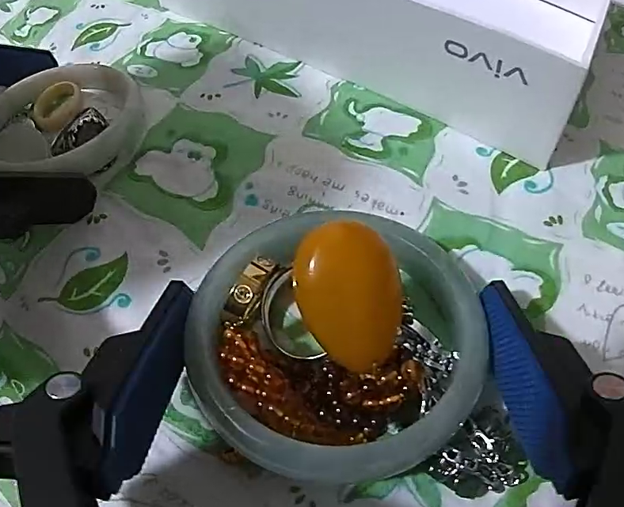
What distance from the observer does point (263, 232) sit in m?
0.12

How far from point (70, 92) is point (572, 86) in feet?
0.59

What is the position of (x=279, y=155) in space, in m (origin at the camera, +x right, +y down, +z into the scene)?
(-0.010, -0.031, 0.150)

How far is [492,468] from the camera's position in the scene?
0.10 metres

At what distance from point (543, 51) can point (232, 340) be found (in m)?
0.10

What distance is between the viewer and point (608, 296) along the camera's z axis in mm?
118

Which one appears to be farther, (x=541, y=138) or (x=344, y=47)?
(x=344, y=47)

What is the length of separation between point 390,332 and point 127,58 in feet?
0.52

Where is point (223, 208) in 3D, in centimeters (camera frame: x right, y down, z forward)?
(-2.6, -1.3, 14.2)

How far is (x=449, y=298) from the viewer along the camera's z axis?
110mm

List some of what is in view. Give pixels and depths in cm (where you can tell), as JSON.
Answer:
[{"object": "amber oval stone", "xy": [348, 307], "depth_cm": 9.8}, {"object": "grey-green jade bangle", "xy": [260, 433]}]

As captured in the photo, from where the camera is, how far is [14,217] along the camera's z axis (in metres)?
0.12

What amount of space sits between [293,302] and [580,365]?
65 millimetres

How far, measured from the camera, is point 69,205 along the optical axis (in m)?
0.13

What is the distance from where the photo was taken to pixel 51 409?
7.1cm

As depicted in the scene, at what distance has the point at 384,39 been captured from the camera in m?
0.14

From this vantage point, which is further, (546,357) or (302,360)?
(302,360)
